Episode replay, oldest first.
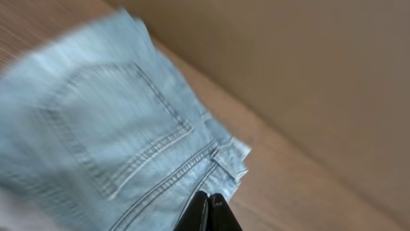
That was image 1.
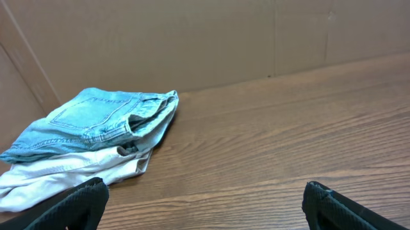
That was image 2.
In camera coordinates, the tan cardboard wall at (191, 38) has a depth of 0.56 metres.
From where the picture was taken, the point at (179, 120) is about 0.49 metres away.
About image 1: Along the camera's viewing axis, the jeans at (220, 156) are 0.31 metres out.
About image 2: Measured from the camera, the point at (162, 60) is 0.59 metres away.
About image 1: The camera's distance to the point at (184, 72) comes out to 0.41 metres.
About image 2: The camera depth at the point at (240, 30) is 0.55 metres.
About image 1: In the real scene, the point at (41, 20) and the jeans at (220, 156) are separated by 0.31 metres, point to point.
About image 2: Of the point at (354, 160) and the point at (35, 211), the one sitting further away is the point at (354, 160).
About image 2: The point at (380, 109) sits 0.39 metres from the camera.
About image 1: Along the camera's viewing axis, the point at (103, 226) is 0.24 metres out.
